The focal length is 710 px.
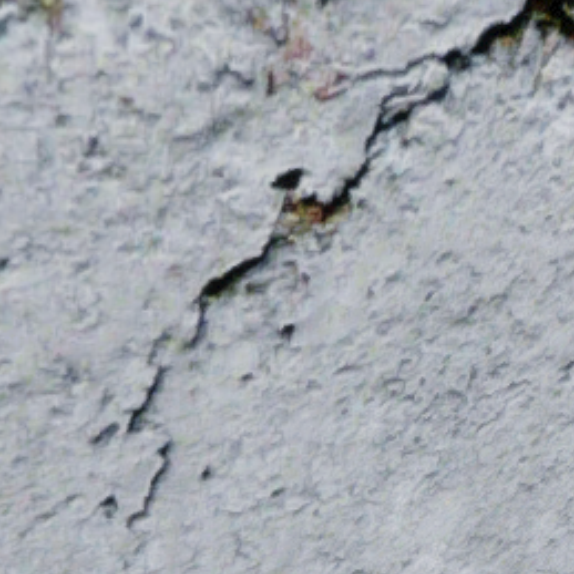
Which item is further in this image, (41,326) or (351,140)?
(351,140)

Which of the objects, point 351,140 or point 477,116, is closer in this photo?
point 351,140

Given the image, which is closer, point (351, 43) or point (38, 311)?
point (38, 311)

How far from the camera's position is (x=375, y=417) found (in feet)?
4.42

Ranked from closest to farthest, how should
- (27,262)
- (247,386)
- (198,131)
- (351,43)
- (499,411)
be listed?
(27,262), (198,131), (351,43), (247,386), (499,411)

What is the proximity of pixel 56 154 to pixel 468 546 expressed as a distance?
1334 mm

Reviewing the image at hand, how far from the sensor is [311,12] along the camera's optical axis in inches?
38.2

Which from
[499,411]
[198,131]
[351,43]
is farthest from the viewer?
[499,411]

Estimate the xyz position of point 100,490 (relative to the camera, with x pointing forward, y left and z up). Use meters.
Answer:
(1.07, 0.30, -0.32)

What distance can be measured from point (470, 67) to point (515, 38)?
91mm

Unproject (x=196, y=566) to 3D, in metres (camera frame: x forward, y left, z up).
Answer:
(1.25, 0.17, -0.50)

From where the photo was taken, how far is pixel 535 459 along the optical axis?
1692mm

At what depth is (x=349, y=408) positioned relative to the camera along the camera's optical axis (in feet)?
4.27

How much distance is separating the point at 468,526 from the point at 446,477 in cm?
20

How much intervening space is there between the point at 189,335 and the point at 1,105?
427mm

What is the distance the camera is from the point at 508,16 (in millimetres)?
1157

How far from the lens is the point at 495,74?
1187 millimetres

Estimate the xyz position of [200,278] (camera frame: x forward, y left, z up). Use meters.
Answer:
(1.03, 0.13, 0.01)

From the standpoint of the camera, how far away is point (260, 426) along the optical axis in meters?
1.20

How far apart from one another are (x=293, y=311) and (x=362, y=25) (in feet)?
1.41

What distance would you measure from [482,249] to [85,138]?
2.50 feet

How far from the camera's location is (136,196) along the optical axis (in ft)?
3.05

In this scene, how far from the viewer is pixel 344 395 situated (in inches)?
50.4
